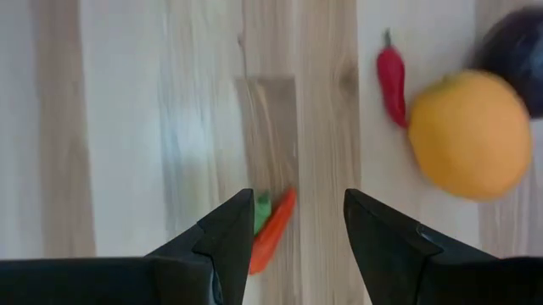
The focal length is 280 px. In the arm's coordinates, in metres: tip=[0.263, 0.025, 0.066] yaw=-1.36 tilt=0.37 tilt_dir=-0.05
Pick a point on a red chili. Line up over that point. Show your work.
Red chili: pixel (392, 84)
Spot straight below the gripper: (279, 185)
Gap right in the image ≈ 0.073 m
Gap up in the image ≈ 0.066 m
Image right, in the arm's axes = (cos(yaw), sin(yaw)) = (cos(-1.36), sin(-1.36)) = (0.209, -0.978)
Image up, in the arm's axes = (-sin(yaw), cos(yaw)) = (0.978, 0.209)
Move = gap right × image right + gap up × image up = 0.073 × (0.209, -0.978) + 0.066 × (0.978, 0.209) = (0.080, -0.058) m
Goal = tip + move = (0.263, 0.025) + (0.080, -0.058) = (0.343, -0.033) m
Length of the move = √(0.080² + (-0.058)²) = 0.099 m
Lined up to begin with (within 0.02 m)? 0.099 ≥ 0.02, so no
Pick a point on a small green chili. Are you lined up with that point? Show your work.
Small green chili: pixel (261, 213)
Spot straight below the gripper: (279, 185)
Gap right in the image ≈ -0.012 m
Gap up in the image ≈ -0.016 m
Image right, in the arm's axes = (cos(yaw), sin(yaw)) = (cos(-1.36), sin(-1.36)) = (0.209, -0.978)
Image up, in the arm's axes = (-sin(yaw), cos(yaw)) = (0.978, 0.209)
Move = gap right × image right + gap up × image up = -0.012 × (0.209, -0.978) + (-0.016) × (0.978, 0.209) = (-0.018, 0.008) m
Goal = tip + move = (0.263, 0.025) + (-0.018, 0.008) = (0.245, 0.033) m
Length of the move = √((-0.018)² + 0.008²) = 0.01970 m
Lined up (within 0.02 m)? 0.01970 < 0.02, so yes
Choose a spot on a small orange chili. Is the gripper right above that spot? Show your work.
Small orange chili: pixel (273, 228)
Spot straight below the gripper: (279, 185)
Gap right in the image ≈ -0.004 m
Gap up in the image ≈ -0.027 m
Image right, in the arm's axes = (cos(yaw), sin(yaw)) = (cos(-1.36), sin(-1.36)) = (0.209, -0.978)
Image up, in the arm's axes = (-sin(yaw), cos(yaw)) = (0.978, 0.209)
Move = gap right × image right + gap up × image up = -0.004 × (0.209, -0.978) + (-0.027) × (0.978, 0.209) = (-0.027, -0.002) m
Goal = tip + move = (0.263, 0.025) + (-0.027, -0.002) = (0.236, 0.023) m
Length of the move = √((-0.027)² + (-0.002)²) = 0.027 m
Lined up (within 0.02 m)? 0.027 ≥ 0.02, so no
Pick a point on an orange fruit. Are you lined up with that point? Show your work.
Orange fruit: pixel (468, 136)
Spot straight below the gripper: (279, 185)
Gap right in the image ≈ 0.097 m
Gap up in the image ≈ 0.029 m
Image right, in the arm's axes = (cos(yaw), sin(yaw)) = (cos(-1.36), sin(-1.36)) = (0.209, -0.978)
Image up, in the arm's axes = (-sin(yaw), cos(yaw)) = (0.978, 0.209)
Move = gap right × image right + gap up × image up = 0.097 × (0.209, -0.978) + 0.029 × (0.978, 0.209) = (0.049, -0.089) m
Goal = tip + move = (0.263, 0.025) + (0.049, -0.089) = (0.312, -0.064) m
Length of the move = √(0.049² + (-0.089)²) = 0.102 m
Lined up (within 0.02 m)? 0.102 ≥ 0.02, so no
